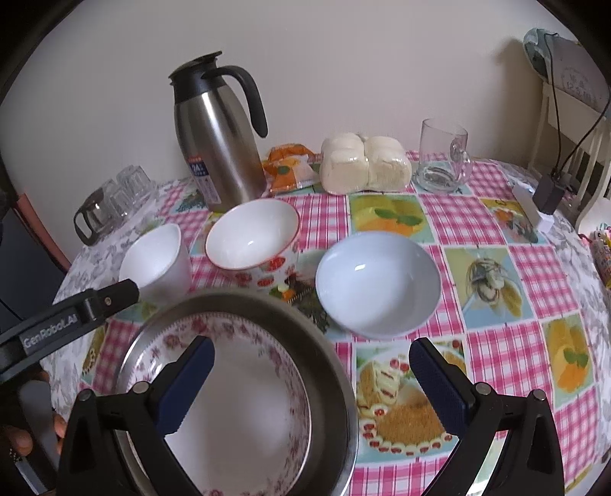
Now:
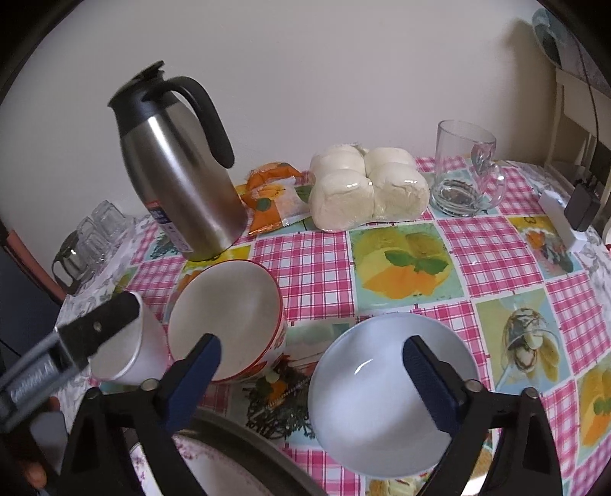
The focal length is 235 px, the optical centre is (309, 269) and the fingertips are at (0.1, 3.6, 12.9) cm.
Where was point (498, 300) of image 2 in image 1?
[463, 249]
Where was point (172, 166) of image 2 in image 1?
[215, 133]
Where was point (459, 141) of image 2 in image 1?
[438, 134]
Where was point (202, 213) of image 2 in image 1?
[233, 173]
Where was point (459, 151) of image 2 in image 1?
[443, 147]
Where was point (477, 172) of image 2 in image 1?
[452, 159]
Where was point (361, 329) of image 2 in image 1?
[357, 241]
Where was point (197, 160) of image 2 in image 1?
[236, 130]
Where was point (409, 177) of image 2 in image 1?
[396, 157]
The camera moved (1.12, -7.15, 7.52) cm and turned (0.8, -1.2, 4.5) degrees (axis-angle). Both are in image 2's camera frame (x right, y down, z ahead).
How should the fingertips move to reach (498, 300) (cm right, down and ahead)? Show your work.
Match in image 1: (463, 249)
Lens distortion: too large to triangulate
Depth by eye ≈ 18.6 cm
Right of the camera ≈ 19.8 cm
Down from the camera ≈ 3.3 cm
Offset = (right, down, depth) − fingertips = (19.8, 3.3, 18.6) − (0.1, 3.6, 12.9) = (19.7, -0.3, 5.7) cm
Is that point where the fingertips would close? no
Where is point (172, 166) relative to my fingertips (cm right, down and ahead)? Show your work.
Match in image 1: (215, 133)
Lens distortion: too large to triangulate
Depth by eye ≈ 21.9 cm
Right of the camera ≈ -15.8 cm
Down from the camera ≈ -11.8 cm
Offset = (right, down, depth) − fingertips = (-15.8, -11.8, 21.9) − (0.1, 3.6, 12.9) = (-15.9, -15.4, 9.0) cm
Is that point where the fingertips would close? no
